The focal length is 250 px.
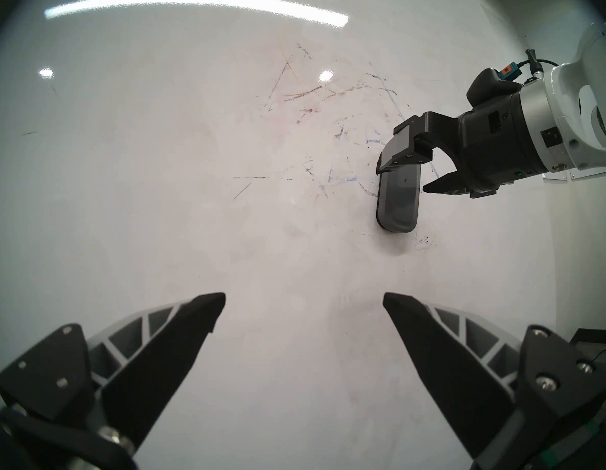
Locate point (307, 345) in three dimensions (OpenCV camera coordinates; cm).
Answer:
(0.5, 12.4, 27.7)

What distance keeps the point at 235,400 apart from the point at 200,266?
0.142 meters

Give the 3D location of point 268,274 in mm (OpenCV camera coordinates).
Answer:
(-37, 43, 269)

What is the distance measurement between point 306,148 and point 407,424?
404mm

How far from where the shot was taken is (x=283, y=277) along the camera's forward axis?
0.904 ft

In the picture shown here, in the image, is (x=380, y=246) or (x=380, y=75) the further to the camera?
(x=380, y=75)

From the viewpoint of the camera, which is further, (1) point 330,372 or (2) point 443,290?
(2) point 443,290

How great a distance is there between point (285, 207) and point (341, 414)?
0.259 m

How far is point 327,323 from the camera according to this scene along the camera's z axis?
28.9cm

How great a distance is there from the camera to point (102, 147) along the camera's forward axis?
0.216 m

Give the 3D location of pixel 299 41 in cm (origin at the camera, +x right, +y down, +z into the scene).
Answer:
(-0.5, -26.3, 31.0)

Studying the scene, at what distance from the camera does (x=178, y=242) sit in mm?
238

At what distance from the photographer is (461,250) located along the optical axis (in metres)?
0.392

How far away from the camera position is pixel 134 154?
0.748 ft

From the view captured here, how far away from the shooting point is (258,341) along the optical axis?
0.257 meters

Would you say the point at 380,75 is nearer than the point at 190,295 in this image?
No

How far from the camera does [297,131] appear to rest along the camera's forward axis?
0.298 meters

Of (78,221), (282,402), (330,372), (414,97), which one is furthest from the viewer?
(414,97)

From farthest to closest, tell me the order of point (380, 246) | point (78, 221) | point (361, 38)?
point (361, 38), point (380, 246), point (78, 221)

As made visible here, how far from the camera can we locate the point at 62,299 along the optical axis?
0.192 meters

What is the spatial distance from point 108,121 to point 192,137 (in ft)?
0.287

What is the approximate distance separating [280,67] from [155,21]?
0.164 m

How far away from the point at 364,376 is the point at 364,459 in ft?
0.403
